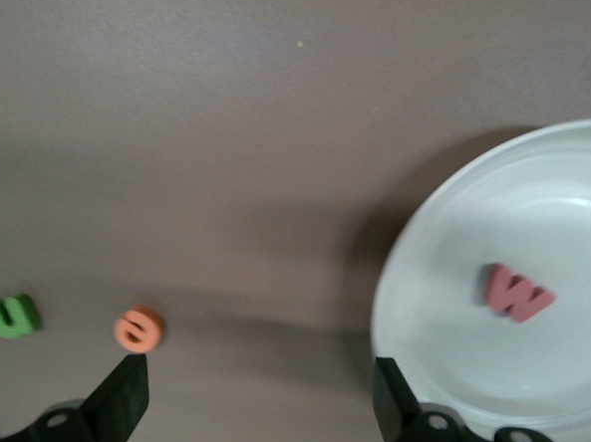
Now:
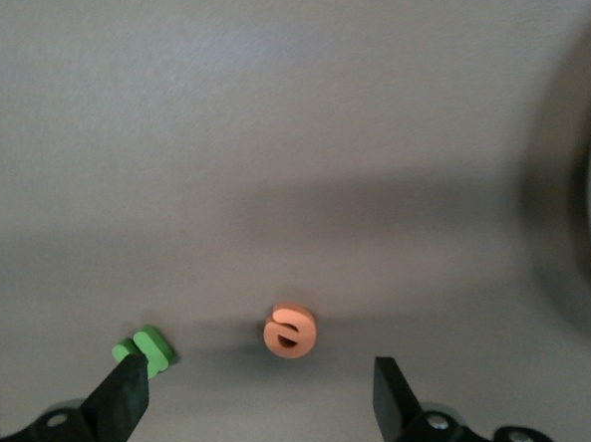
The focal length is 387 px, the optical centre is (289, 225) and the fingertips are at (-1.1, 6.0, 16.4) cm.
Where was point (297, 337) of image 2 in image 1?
[142, 336]
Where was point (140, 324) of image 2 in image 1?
[16, 290]
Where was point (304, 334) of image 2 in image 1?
[149, 335]
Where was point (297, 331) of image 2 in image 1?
[143, 331]
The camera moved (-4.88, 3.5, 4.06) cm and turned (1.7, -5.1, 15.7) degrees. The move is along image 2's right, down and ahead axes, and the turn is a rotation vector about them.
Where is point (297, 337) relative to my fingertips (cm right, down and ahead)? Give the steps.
Match in image 1: (142, 336)
Lens distortion: small
Without the rotation = (142, 336) rotated by (-1.7, 5.1, -15.7) degrees = (215, 376)
Parallax in x = 215 - 297 = -82 px
Pixels from centre = 215 - 289 = -74 px
Depth = (focal length × move right - pixels from centre × move ahead) / parallax = (387 × (-4.88) - (-74) × 4.06) / (-82) = (-1888.56 - (-300.44)) / (-82) = -1588.12 / (-82) = 19.4 cm
Right of the camera = (x - centre x) × depth / focal length = (297 - 289) × 19.4 / 387 = 0.4 cm
Down from the camera = (y - centre y) × depth / focal length = (337 - 225) × 19.4 / 387 = 5.6 cm
From the fingertips = (right, down, depth) - fingertips = (0.4, 5.6, 19.4) - (-1.1, 6.0, 16.4) = (1.5, -0.4, 3.0) cm
Between the fingers? no
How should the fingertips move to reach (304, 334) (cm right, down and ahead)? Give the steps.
Match in image 1: (149, 335)
Lens distortion: small
Without the rotation = (149, 335) rotated by (-1.7, 5.1, -15.7) degrees = (221, 373)
Parallax in x = 221 - 304 = -83 px
Pixels from centre = 221 - 289 = -68 px
Depth = (focal length × move right - pixels from centre × move ahead) / parallax = (387 × (-4.88) - (-68) × 4.06) / (-83) = (-1888.56 - (-276.08)) / (-83) = -1612.48 / (-83) = 19.4 cm
Right of the camera = (x - centre x) × depth / focal length = (304 - 289) × 19.4 / 387 = 0.8 cm
Down from the camera = (y - centre y) × depth / focal length = (334 - 225) × 19.4 / 387 = 5.5 cm
From the fingertips = (right, down, depth) - fingertips = (0.8, 5.5, 19.4) - (-1.1, 6.0, 16.4) = (1.9, -0.5, 3.0) cm
Between the fingers? no
